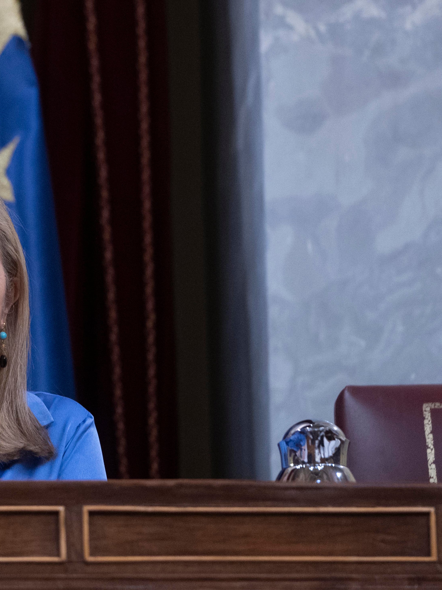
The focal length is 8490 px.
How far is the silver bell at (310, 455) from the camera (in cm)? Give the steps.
Edge pixels: (276, 479), (355, 479)
Real span ≈ 8.2 cm
Span in pixels = 355 - 276 = 79 px
Distance = focal length * real span / span in pixels = 8490 * 8.2 / 79 = 881.2 cm
